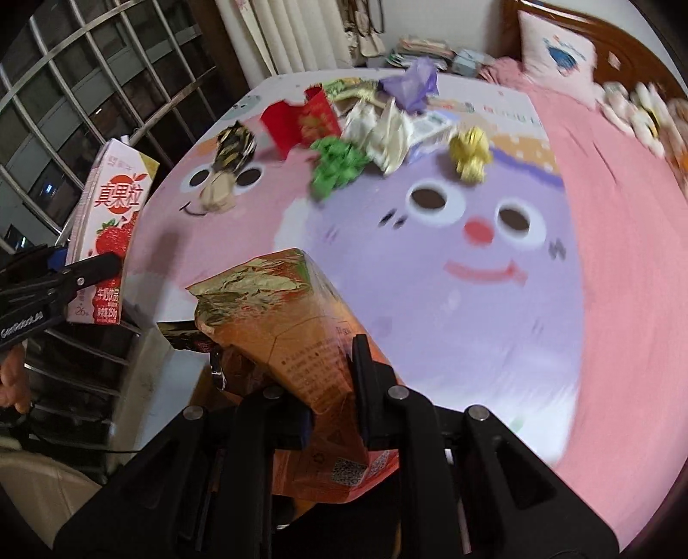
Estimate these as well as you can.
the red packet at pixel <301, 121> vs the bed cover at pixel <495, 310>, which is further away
the red packet

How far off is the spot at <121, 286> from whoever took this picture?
~15.7 cm

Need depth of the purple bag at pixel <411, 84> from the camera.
~30.9 cm

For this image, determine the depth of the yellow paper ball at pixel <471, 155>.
~25.7 cm

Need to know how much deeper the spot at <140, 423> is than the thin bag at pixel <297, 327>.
~10.0 cm

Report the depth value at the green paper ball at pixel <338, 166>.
~27.4 cm

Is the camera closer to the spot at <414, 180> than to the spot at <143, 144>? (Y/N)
Y

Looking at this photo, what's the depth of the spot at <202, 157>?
~41.7 cm

